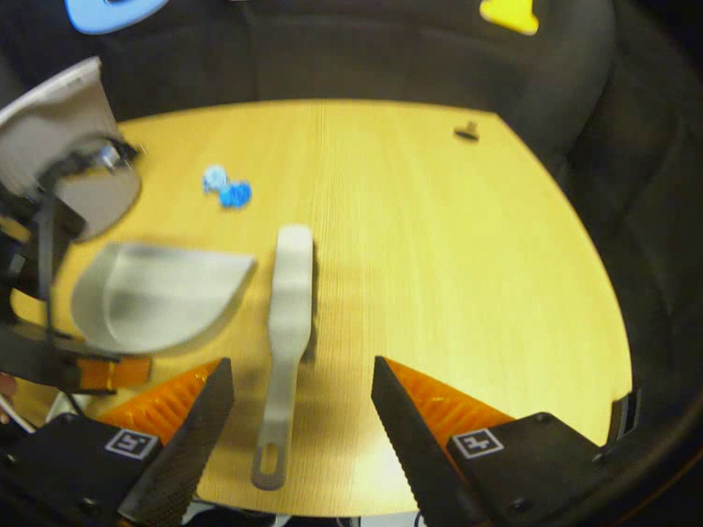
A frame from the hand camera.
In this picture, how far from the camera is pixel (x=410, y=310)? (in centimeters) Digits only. 28
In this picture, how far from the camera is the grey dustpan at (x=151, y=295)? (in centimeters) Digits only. 26
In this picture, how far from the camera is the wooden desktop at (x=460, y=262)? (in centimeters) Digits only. 32
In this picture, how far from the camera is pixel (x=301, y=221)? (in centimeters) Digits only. 34
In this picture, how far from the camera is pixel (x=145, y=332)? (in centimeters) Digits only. 23
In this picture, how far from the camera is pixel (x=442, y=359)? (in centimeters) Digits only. 25
